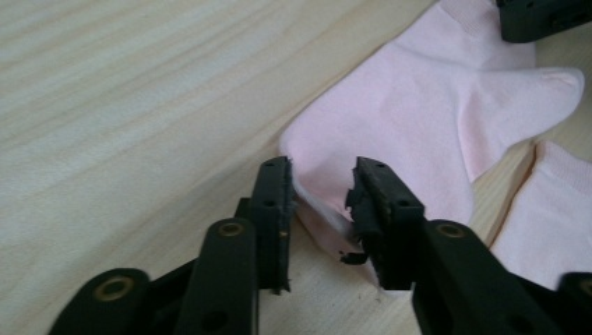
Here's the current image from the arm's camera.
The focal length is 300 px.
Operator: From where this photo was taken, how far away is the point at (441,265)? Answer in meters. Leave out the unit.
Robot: 0.060
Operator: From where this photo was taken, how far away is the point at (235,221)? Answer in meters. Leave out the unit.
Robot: 0.070
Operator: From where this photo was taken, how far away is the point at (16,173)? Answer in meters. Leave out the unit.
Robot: 0.096
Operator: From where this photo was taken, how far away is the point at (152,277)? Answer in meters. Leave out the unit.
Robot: 0.101
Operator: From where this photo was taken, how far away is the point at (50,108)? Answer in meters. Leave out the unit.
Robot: 0.103
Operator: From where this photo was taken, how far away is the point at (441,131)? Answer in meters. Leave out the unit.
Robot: 0.133
